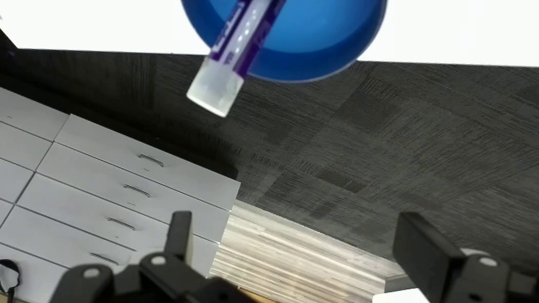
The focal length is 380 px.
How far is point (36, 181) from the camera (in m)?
1.55
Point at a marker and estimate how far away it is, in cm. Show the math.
Position in the image: (238, 53)
Opposite edges: (216, 40), (253, 59)
Apparent size = √((253 − 216)² + (59 − 40)²) = 42 px
Real size ≈ 1.7 cm
Depth = focal length × real size / apparent size = 380 × 1.7 / 42 = 15.4 cm
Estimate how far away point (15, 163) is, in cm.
156.5
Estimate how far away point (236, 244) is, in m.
2.86
